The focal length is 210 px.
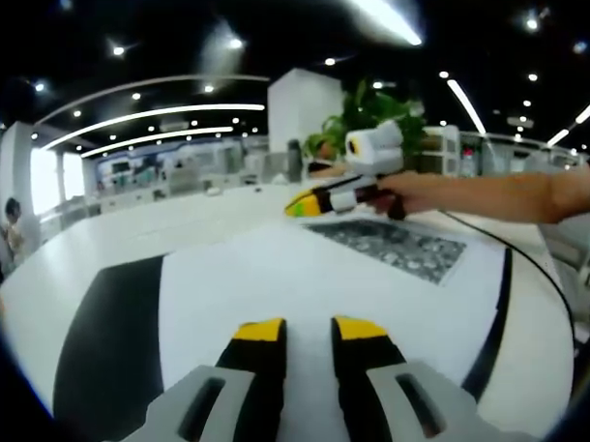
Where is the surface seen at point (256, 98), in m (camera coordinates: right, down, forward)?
(-0.883, -2.727, 3.965)

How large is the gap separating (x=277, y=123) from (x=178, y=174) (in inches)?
79.44

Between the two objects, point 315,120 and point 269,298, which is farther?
point 315,120

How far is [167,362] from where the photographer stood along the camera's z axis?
85 millimetres

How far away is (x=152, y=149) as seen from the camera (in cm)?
391.1

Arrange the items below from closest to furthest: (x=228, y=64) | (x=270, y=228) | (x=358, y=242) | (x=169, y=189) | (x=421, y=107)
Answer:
1. (x=358, y=242)
2. (x=270, y=228)
3. (x=421, y=107)
4. (x=169, y=189)
5. (x=228, y=64)

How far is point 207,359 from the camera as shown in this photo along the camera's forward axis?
0.306 ft

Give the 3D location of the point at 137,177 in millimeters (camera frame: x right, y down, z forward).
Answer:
(-3774, -1032, 3801)

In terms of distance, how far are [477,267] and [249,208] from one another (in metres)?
0.468

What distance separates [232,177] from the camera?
8.669ft

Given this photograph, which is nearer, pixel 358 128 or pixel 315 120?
pixel 358 128

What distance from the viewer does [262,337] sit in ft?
0.288

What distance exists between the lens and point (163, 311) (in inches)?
5.19

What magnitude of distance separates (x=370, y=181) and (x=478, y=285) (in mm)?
194

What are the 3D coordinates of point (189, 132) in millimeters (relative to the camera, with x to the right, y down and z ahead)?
(-2600, -2126, 4223)

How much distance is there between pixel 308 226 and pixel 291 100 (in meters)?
3.254

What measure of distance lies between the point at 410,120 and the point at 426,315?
0.516 meters

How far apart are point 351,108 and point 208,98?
13.975 ft

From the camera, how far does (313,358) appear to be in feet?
0.312

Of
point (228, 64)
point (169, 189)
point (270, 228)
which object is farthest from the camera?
point (228, 64)

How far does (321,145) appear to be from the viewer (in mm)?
588

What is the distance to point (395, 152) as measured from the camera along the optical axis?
0.250m

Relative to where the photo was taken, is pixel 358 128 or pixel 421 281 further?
pixel 358 128
